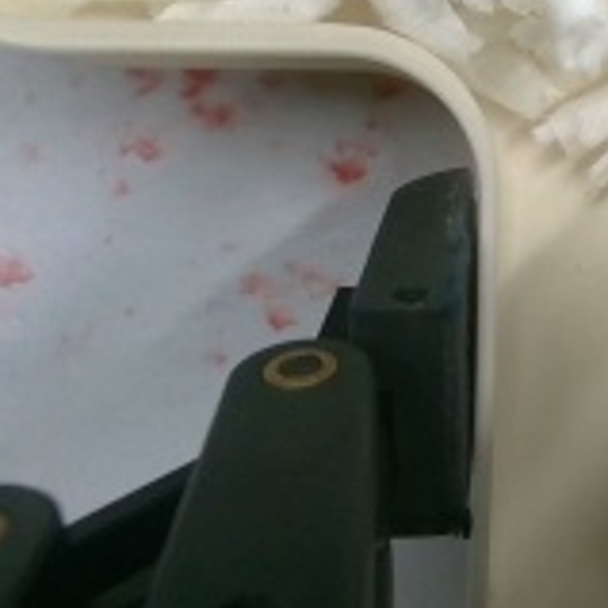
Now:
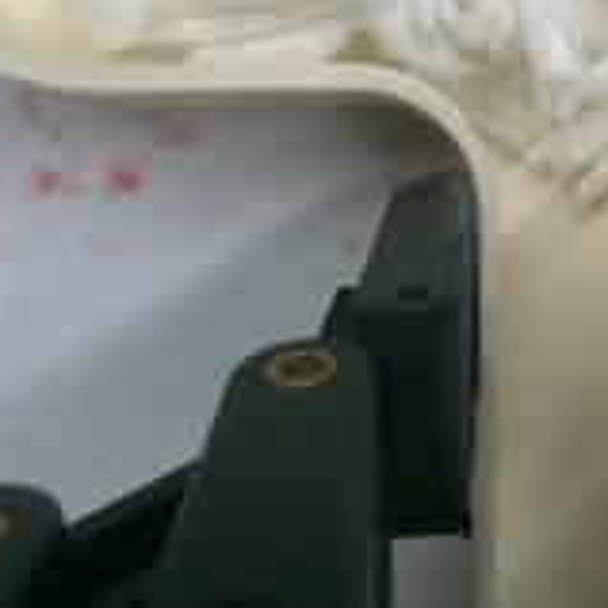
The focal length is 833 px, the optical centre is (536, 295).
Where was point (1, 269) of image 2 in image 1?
out of view
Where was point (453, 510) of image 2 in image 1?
on the gripper
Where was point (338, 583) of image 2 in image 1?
on the gripper
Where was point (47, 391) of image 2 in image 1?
out of view
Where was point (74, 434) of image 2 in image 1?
out of view
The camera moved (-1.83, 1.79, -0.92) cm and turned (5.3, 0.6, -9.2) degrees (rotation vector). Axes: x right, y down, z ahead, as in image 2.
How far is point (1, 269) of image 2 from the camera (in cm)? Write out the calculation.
Match in image 1: out of view, so can't triangulate
Depth by eye ≈ 11.2 cm
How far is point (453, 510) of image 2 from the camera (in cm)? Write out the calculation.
Match in image 1: it moves with the camera, so can't triangulate
Depth by eye ≈ 8.0 cm
